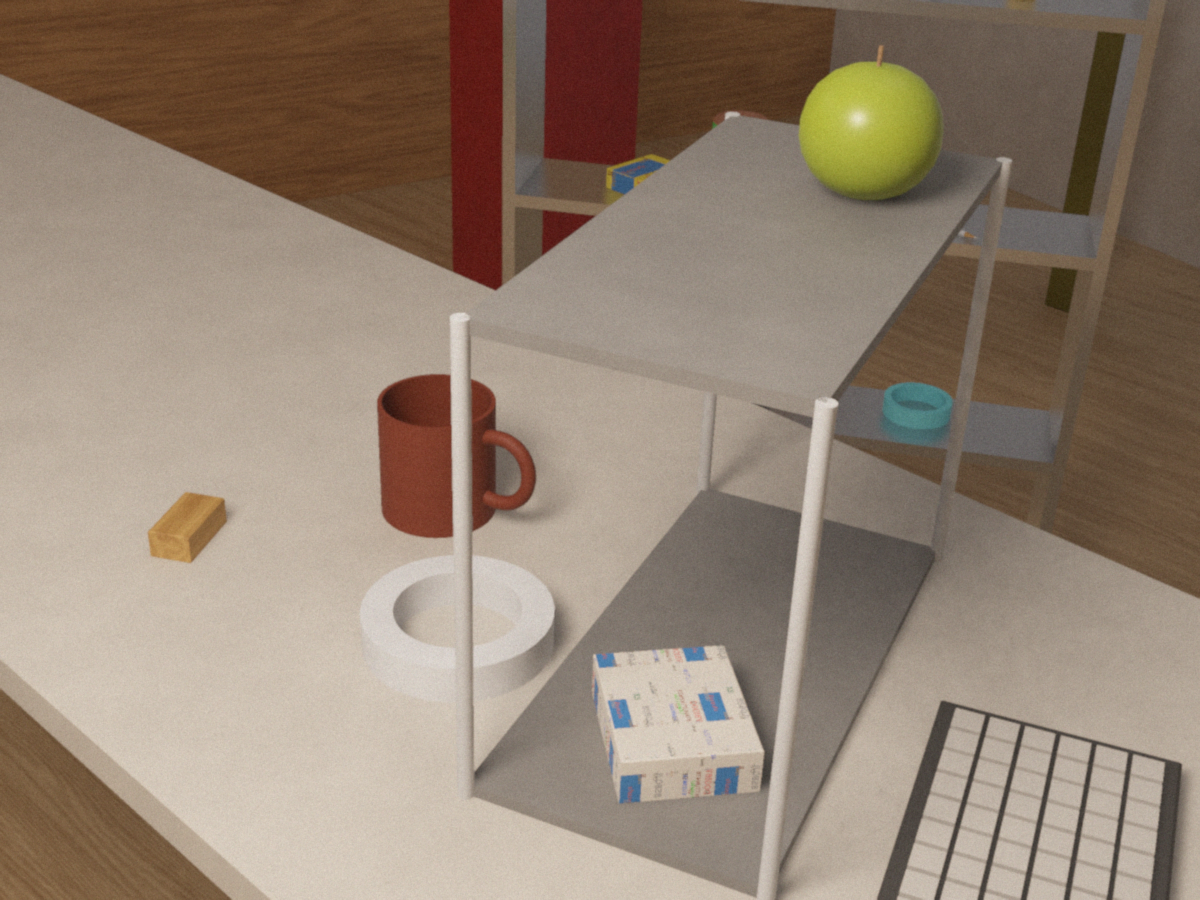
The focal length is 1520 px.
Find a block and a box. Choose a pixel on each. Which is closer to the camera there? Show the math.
Block: at (187, 527), depth ≈ 97.1 cm
Box: at (675, 724), depth ≈ 79.4 cm
Depths: 79.4 < 97.1
Closer: box
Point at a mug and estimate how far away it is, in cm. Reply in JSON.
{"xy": [429, 457], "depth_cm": 97.6}
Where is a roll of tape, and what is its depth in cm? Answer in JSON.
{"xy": [436, 663], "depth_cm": 85.1}
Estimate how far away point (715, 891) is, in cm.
74.2
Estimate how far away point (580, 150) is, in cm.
300.2
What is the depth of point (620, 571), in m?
0.980
